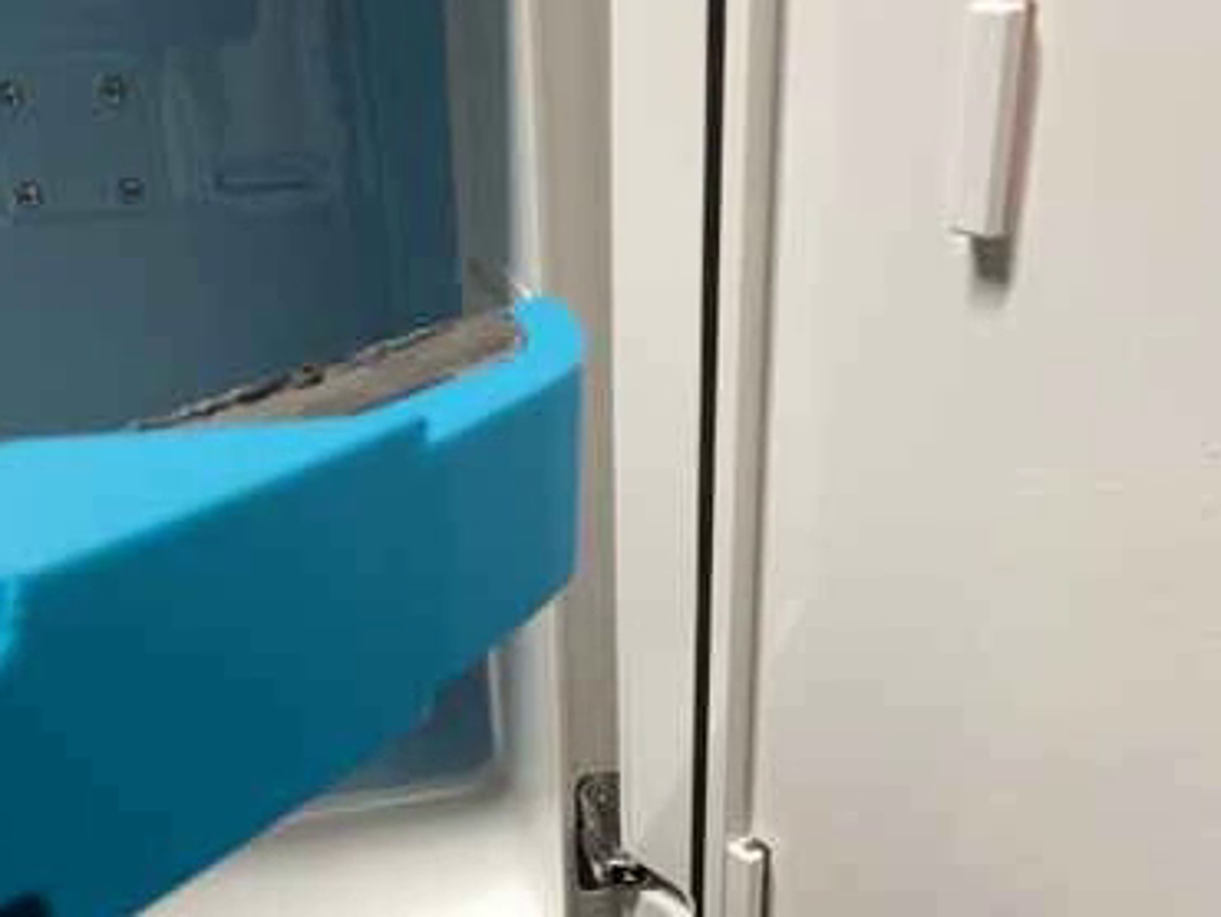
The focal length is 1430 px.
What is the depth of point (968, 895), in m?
0.274
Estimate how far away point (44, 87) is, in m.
0.448
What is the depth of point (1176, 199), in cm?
20.3
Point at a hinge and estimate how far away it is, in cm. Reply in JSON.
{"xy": [602, 862], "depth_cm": 35.6}
